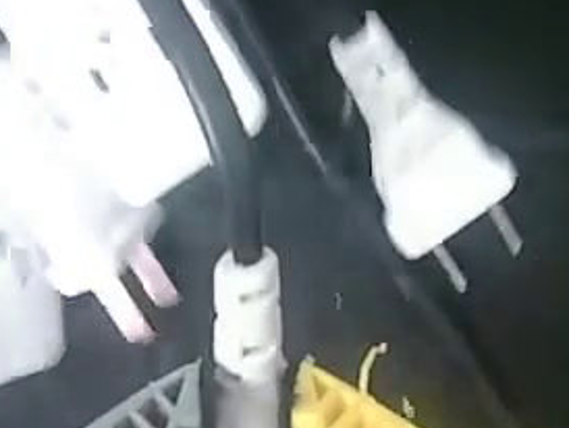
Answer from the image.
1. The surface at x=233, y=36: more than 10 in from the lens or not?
no
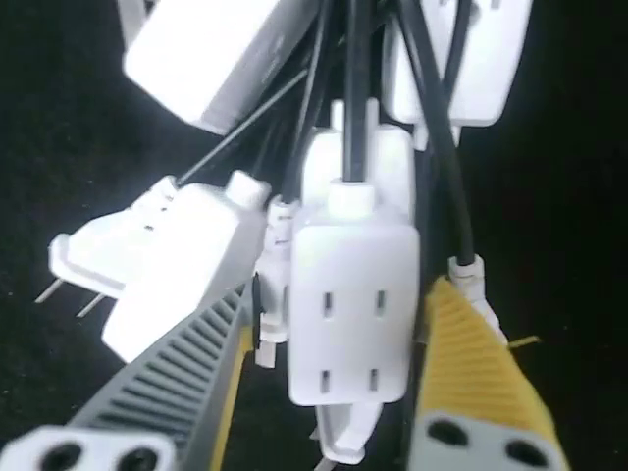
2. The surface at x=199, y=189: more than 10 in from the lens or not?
no
